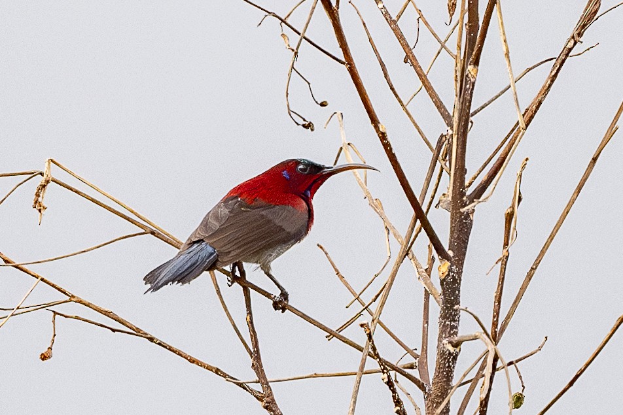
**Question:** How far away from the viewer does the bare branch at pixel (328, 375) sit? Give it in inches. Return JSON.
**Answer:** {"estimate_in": 18.0}

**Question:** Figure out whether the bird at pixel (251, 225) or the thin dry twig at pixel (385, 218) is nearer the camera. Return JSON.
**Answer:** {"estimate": "thin dry twig"}

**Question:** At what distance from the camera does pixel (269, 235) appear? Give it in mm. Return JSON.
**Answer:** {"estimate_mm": 539}

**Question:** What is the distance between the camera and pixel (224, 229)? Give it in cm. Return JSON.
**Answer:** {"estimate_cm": 52.9}

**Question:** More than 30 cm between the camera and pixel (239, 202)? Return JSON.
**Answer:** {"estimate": true}

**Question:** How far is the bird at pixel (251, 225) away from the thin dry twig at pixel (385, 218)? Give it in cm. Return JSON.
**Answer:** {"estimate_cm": 9.9}

